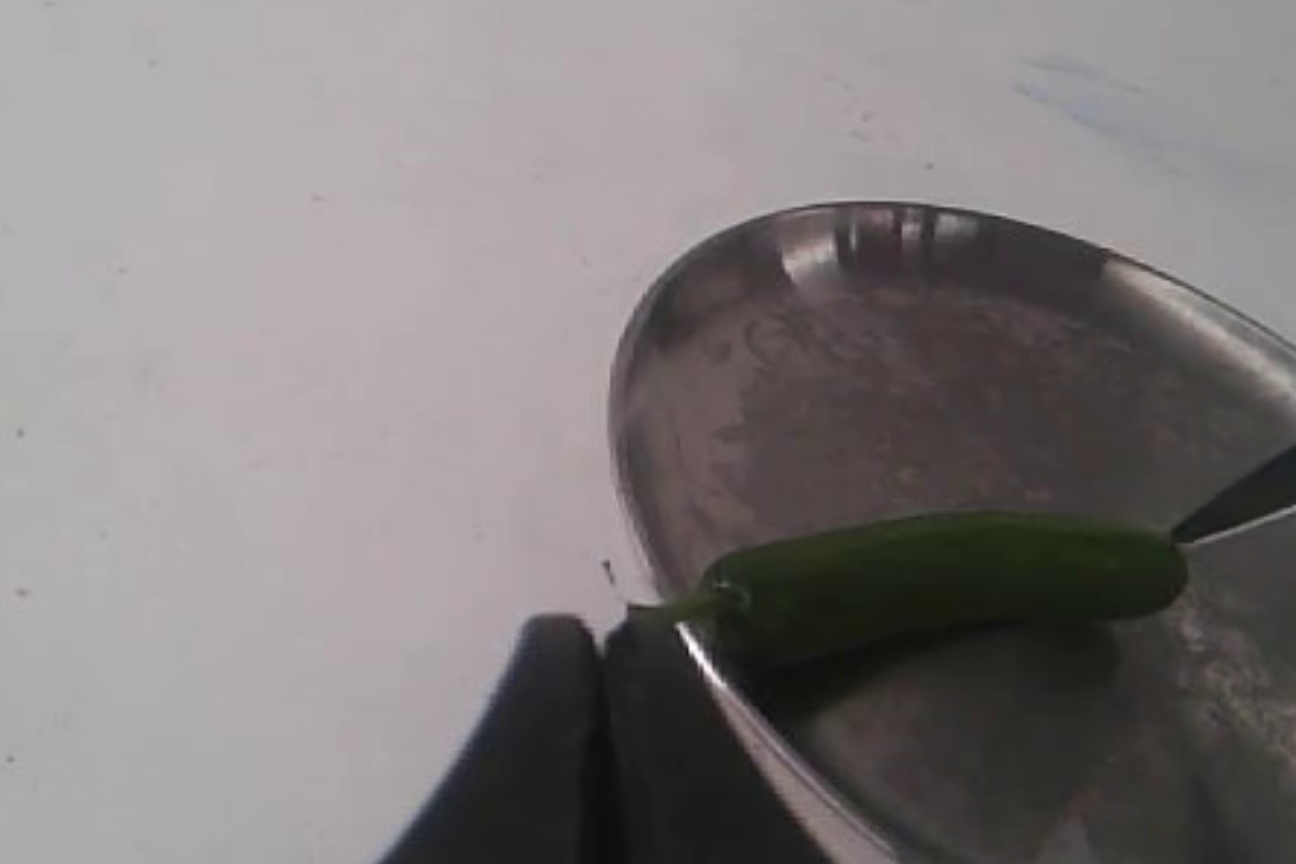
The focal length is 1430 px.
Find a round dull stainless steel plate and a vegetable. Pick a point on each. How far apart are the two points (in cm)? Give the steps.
Round dull stainless steel plate: at (1239, 798), depth ≈ 30.7 cm
Vegetable: at (815, 594), depth ≈ 29.5 cm
Offset in the image plane ≈ 10.2 cm
Depth offset = 30.7 - 29.5 = 1.2 cm
Straight-line distance = √(offset in the image plane² + depth offset²) = √(10.2² + 1.2²) = 10.3 cm
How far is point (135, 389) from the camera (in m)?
0.313
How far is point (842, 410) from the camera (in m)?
0.379
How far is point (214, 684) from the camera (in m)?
0.259
